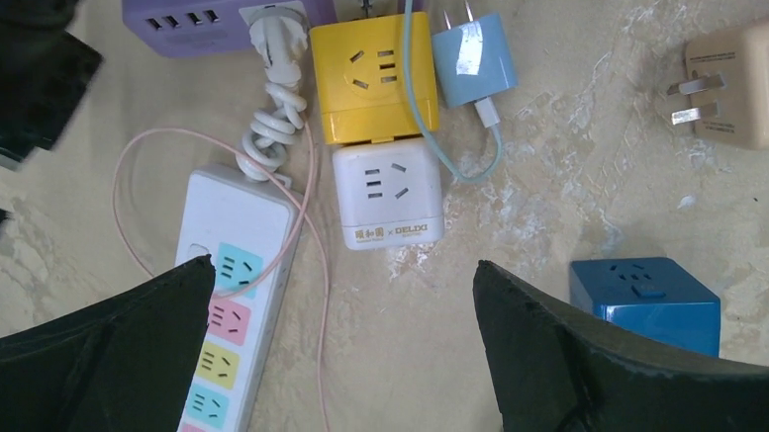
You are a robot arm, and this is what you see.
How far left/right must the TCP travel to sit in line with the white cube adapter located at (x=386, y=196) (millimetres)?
Right: 19 mm
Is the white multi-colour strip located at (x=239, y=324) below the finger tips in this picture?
Yes
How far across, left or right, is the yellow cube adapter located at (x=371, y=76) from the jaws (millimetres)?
Right: 11 mm
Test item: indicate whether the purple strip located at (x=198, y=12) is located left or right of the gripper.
Left
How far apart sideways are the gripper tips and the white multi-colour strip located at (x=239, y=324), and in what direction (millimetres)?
Left: 85 mm
